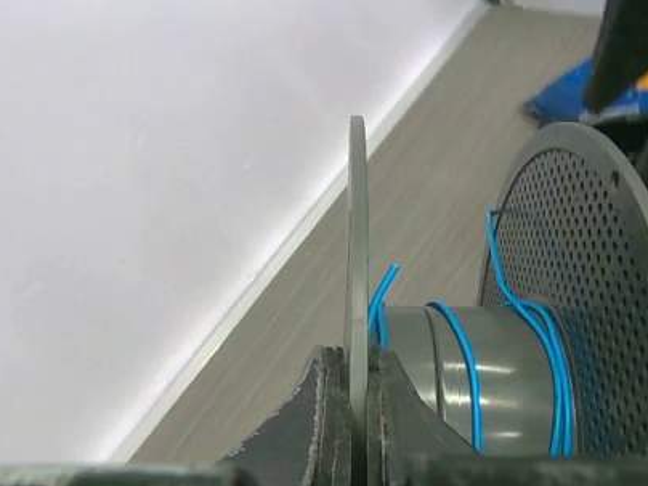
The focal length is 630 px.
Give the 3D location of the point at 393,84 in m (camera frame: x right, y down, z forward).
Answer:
(0.092, -0.207, 0.833)

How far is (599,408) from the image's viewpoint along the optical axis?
0.490 feet

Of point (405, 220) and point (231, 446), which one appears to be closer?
point (231, 446)

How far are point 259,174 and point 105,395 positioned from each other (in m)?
0.291

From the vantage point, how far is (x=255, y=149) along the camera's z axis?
28.09 inches

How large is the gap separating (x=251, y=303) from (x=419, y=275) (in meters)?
0.203

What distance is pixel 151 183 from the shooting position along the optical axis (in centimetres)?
63.8

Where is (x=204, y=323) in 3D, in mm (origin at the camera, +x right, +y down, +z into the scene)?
(-136, 93, 730)

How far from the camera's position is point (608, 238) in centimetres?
15.2

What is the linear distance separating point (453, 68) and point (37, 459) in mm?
663

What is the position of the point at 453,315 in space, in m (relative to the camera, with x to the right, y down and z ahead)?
(0.040, 0.022, 0.190)

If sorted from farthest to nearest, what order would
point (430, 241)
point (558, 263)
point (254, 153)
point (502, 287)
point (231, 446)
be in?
1. point (254, 153)
2. point (430, 241)
3. point (231, 446)
4. point (502, 287)
5. point (558, 263)

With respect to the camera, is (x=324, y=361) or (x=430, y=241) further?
(x=430, y=241)

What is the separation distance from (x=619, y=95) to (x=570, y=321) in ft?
0.611

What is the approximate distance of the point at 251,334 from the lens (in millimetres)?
699

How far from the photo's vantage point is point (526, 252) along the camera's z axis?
0.676 feet

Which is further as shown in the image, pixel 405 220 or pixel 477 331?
pixel 405 220

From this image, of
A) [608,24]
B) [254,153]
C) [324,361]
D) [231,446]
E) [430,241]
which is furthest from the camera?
[254,153]

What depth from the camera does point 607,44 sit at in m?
0.289

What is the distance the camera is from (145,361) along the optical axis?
0.695m

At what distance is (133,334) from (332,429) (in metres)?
0.619

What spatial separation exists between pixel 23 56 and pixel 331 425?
52.5 cm

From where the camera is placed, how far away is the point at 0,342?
0.581 metres
